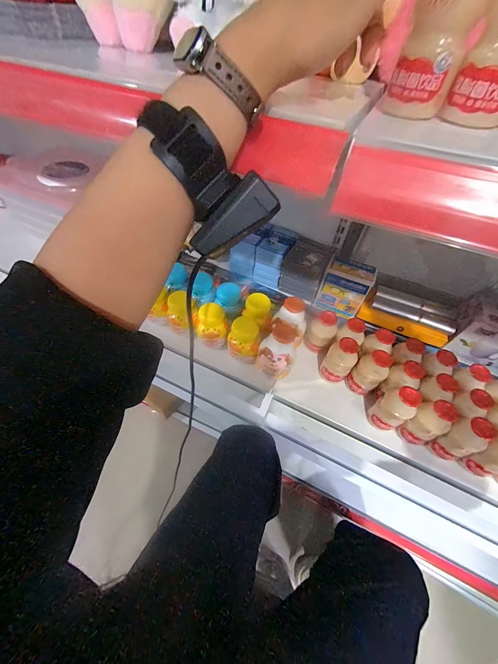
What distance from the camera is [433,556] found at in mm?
676

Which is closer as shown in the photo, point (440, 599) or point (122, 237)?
point (122, 237)

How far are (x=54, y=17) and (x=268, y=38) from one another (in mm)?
498

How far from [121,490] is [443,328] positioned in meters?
1.09

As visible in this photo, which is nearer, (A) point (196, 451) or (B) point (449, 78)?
(B) point (449, 78)

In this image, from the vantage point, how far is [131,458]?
0.97m

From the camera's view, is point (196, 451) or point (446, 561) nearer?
point (446, 561)

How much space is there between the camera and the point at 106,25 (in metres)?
0.36

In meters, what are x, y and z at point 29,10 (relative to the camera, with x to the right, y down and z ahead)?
(-0.330, -0.483, 0.398)

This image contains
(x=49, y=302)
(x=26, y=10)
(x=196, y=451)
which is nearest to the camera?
(x=49, y=302)

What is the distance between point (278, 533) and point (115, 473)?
60.8 cm

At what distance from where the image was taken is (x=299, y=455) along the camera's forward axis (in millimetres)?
1027

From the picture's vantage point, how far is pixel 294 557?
891 mm

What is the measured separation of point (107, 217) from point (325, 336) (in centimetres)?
37.5

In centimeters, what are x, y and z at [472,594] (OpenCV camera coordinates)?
(49.2, 57.6, 58.3)

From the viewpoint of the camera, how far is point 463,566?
0.61 meters

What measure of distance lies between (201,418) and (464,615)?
84.6 centimetres

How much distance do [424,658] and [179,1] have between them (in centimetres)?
125.5

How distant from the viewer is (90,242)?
0.18m

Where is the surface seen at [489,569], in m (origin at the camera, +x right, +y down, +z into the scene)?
(0.512, 0.506, 0.564)

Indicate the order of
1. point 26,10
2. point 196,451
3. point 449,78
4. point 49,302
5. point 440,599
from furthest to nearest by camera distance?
point 196,451 > point 440,599 > point 26,10 > point 449,78 > point 49,302

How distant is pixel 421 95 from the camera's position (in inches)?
7.91

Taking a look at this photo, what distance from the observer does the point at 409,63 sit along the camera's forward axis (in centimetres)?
19.5
